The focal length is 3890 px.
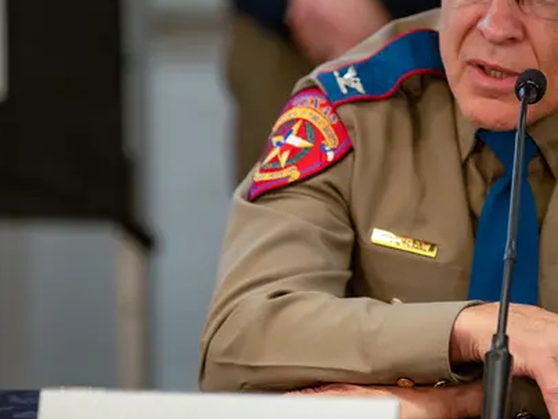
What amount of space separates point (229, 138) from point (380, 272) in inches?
224

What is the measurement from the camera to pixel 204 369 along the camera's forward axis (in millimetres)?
4781

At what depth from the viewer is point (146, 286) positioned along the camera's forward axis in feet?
28.5

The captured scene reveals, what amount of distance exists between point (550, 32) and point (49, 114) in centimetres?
363

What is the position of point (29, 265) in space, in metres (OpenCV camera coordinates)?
(-0.65, 0.15, 10.21)

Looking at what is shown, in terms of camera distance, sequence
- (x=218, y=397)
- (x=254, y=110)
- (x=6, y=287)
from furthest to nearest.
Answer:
(x=6, y=287)
(x=254, y=110)
(x=218, y=397)

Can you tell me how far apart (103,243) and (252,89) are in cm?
287

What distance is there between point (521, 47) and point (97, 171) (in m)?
3.56

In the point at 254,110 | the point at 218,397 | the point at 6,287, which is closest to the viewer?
the point at 218,397

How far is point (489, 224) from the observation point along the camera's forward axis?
4883 millimetres

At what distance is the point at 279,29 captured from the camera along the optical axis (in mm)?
7536

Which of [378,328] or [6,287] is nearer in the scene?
[378,328]

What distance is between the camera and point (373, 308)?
4.53m

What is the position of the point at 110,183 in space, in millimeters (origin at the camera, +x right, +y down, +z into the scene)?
(-359, -55, 8284)

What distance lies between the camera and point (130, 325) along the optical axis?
8.62 meters

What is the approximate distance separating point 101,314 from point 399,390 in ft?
19.7

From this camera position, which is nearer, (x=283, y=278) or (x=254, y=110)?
(x=283, y=278)

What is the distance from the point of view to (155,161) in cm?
1065

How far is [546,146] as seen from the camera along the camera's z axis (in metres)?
4.97

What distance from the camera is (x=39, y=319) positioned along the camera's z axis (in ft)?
33.8

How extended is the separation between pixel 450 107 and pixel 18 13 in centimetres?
338

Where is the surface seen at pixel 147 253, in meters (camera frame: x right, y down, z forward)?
(-0.29, 0.10, 8.56)

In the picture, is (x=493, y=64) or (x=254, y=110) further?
(x=254, y=110)
